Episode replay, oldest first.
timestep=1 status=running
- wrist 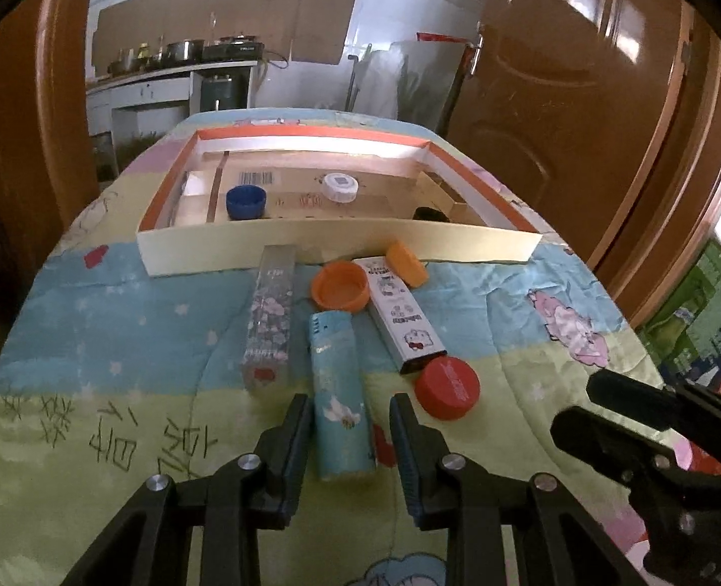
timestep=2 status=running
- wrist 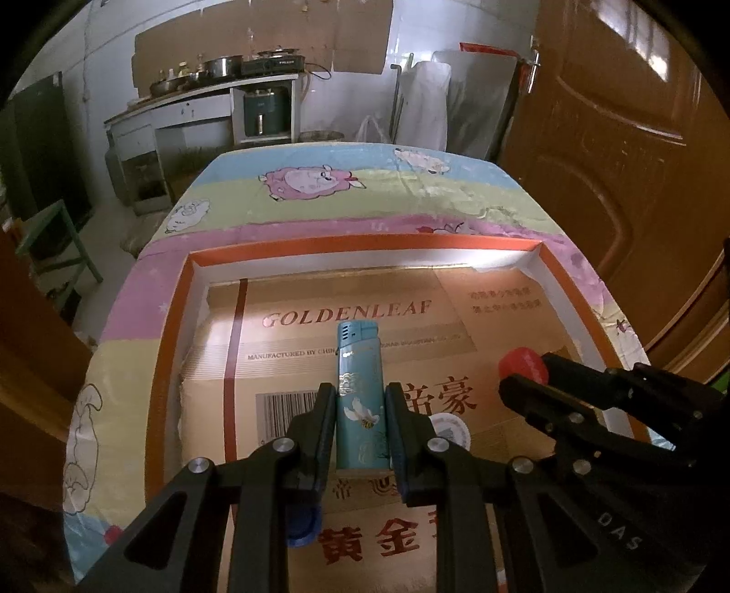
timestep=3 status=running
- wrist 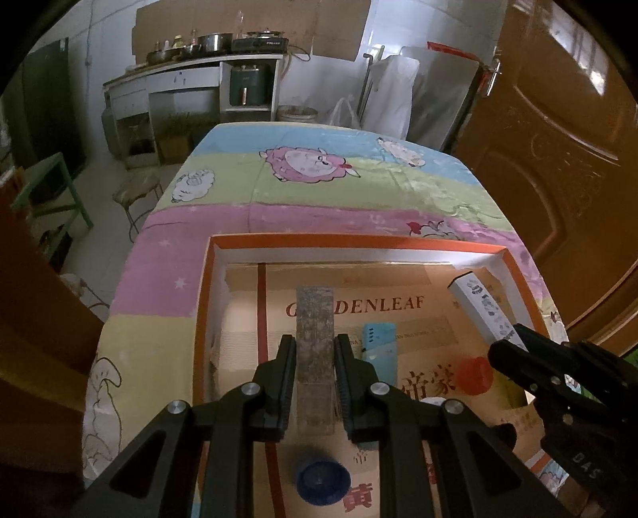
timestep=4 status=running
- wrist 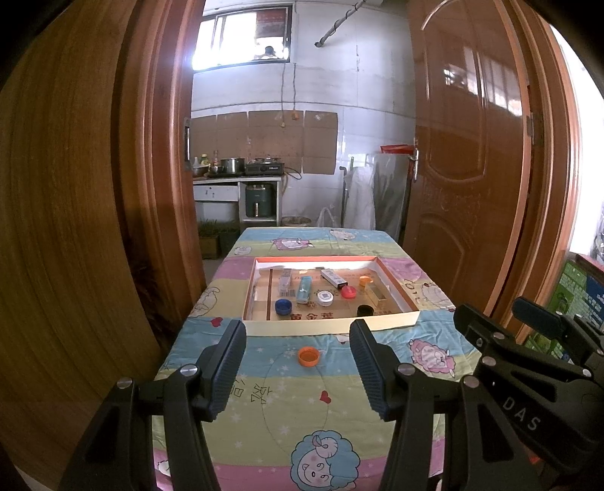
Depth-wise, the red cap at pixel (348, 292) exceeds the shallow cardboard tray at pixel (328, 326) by 3.7 in.
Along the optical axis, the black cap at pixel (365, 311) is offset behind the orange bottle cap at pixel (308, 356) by 3.3 in.
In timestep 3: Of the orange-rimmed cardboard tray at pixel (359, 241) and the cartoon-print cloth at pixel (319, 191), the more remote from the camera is the cartoon-print cloth.
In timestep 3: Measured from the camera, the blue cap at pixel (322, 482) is 3.8 in away.
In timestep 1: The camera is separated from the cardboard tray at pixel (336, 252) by 7.4 in.
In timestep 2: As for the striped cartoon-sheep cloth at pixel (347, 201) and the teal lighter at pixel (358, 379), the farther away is the striped cartoon-sheep cloth.
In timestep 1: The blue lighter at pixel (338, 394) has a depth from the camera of 4.7 in.
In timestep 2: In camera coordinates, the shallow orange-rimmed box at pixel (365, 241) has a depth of 7.6 in.
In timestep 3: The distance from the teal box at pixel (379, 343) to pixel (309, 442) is 2.9 in.
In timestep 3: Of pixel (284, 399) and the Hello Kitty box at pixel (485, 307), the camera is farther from the Hello Kitty box at pixel (485, 307).
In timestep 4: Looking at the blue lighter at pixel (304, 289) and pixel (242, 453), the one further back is the blue lighter at pixel (304, 289).
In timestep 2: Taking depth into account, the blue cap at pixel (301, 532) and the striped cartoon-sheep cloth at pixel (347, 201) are 11.4 in apart.
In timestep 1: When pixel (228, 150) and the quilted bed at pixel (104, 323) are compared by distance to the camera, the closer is the quilted bed at pixel (104, 323).
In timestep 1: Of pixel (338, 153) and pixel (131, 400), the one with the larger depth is pixel (338, 153).
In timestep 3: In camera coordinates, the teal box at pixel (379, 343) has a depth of 5.8 in.
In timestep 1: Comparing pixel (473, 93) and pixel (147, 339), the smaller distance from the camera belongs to pixel (147, 339).
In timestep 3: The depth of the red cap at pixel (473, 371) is 5.8 in.
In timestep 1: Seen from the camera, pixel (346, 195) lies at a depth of 9.7 in.
